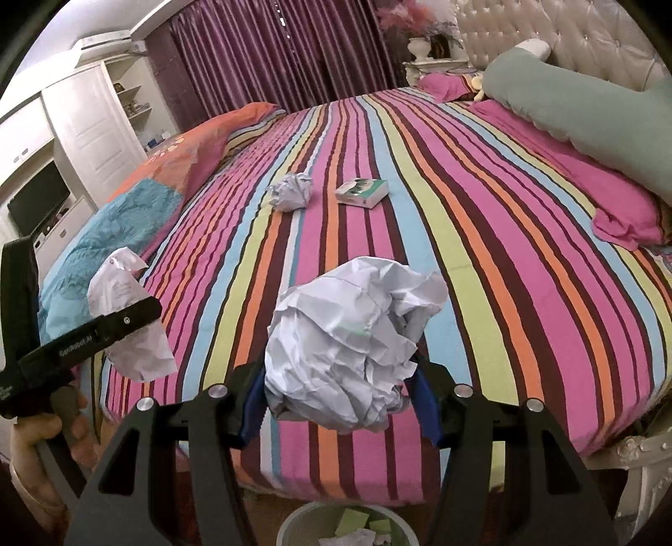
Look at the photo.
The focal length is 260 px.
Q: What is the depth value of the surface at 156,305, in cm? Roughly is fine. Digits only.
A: 16
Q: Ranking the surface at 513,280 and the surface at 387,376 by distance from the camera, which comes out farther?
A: surface at 513,280
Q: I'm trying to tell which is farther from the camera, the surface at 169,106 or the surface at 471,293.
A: surface at 169,106
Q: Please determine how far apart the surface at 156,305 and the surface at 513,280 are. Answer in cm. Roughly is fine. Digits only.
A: 32
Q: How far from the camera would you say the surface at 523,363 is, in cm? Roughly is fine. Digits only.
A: 17
